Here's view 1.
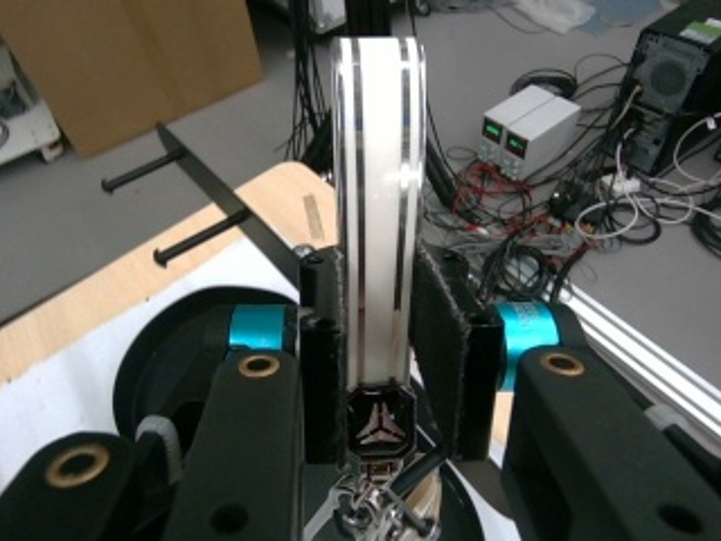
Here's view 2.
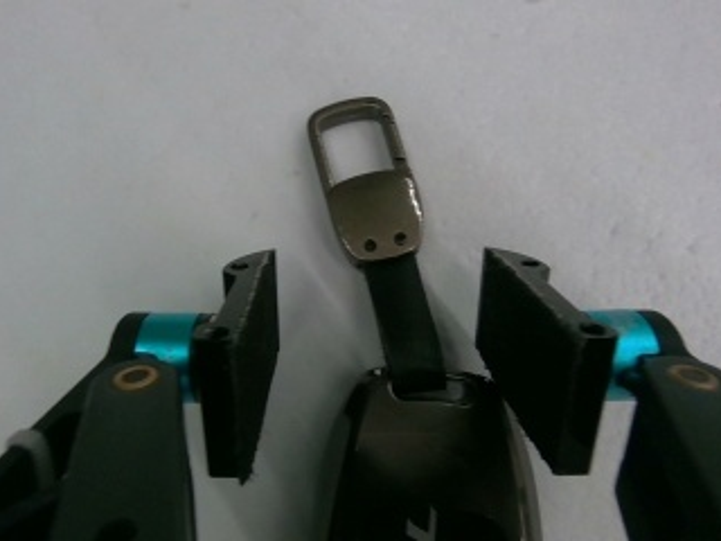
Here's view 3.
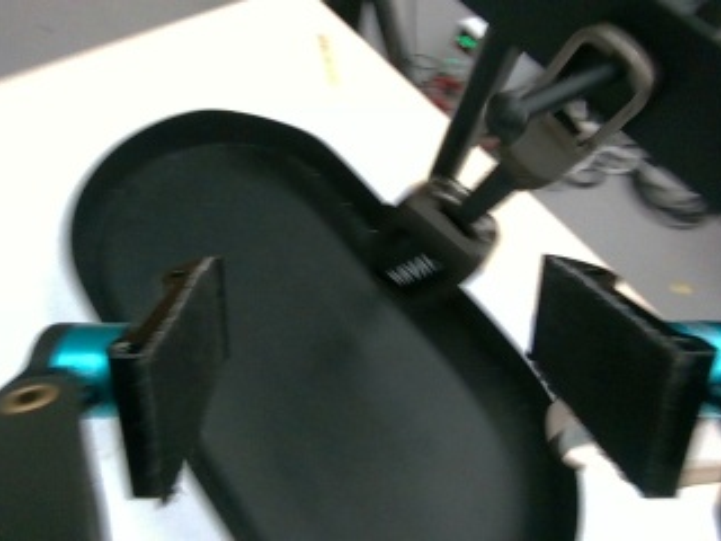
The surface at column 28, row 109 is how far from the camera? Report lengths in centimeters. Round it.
32
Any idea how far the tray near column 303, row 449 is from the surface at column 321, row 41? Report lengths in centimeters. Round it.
33
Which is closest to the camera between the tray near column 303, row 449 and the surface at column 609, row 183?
tray near column 303, row 449
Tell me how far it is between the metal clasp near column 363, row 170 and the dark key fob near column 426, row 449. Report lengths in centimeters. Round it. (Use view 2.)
7
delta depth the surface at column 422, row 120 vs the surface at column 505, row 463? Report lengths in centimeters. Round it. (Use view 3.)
14
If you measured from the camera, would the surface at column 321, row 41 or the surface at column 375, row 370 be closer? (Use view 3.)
surface at column 375, row 370
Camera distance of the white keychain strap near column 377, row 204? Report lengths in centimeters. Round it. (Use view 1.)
9
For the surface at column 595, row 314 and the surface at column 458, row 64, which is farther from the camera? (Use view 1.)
surface at column 458, row 64
